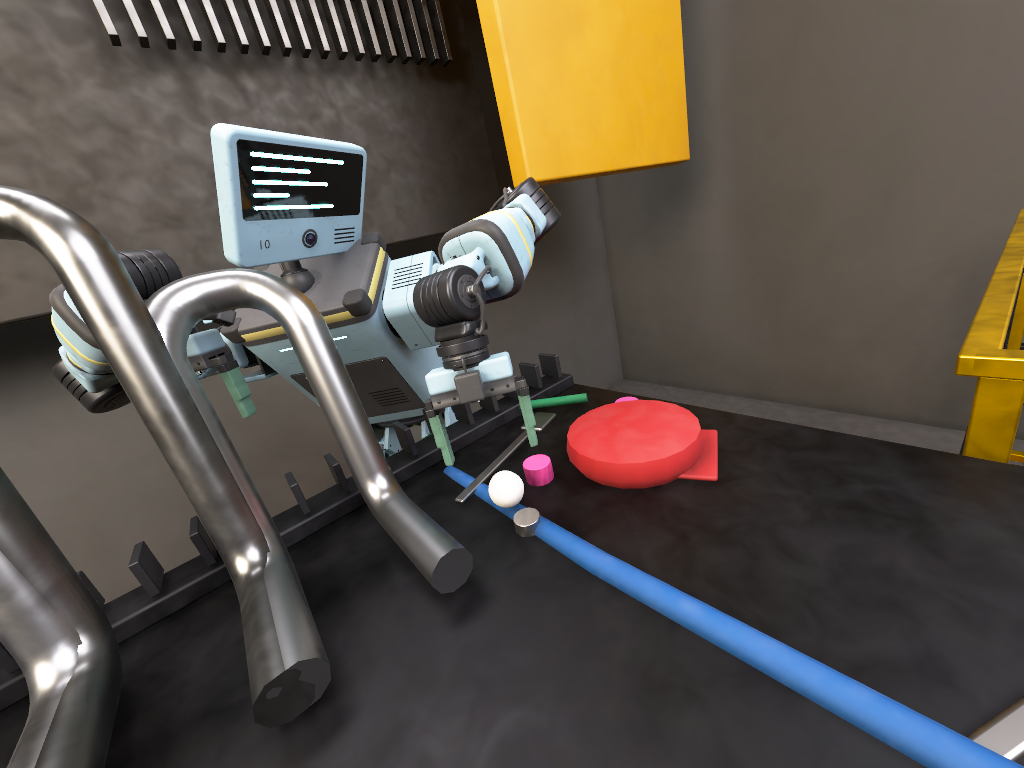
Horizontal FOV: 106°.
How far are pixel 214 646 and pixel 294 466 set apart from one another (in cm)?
127.7

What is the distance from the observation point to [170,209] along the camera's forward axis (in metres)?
1.064

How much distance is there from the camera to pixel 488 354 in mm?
507

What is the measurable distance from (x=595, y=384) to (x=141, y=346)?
8.221ft

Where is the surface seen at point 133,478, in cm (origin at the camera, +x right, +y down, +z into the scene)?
(-127.0, 31.7, 130.5)

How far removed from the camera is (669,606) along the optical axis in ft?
1.191

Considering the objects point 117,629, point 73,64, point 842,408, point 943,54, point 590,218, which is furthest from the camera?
point 590,218

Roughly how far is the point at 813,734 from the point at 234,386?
712 mm

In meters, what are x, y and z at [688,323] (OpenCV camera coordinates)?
(1.064, -0.365, 2.343)

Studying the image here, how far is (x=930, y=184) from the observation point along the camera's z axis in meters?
1.420

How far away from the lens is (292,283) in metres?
0.835

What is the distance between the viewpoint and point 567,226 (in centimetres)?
235.2

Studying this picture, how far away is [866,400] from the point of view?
181.7 cm

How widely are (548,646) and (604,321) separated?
2.492m

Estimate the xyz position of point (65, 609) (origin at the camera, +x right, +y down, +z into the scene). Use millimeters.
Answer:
(-448, 226, 390)

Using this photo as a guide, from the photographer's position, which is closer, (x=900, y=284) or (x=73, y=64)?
(x=73, y=64)

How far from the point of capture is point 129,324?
40.4 cm

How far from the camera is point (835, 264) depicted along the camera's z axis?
1.713 meters

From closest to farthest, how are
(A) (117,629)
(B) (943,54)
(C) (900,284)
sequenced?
(A) (117,629) < (B) (943,54) < (C) (900,284)

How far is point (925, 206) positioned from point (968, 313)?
43.7cm

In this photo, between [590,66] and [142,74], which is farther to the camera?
[590,66]

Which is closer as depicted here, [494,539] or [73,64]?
[494,539]

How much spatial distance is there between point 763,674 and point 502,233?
1.683 feet
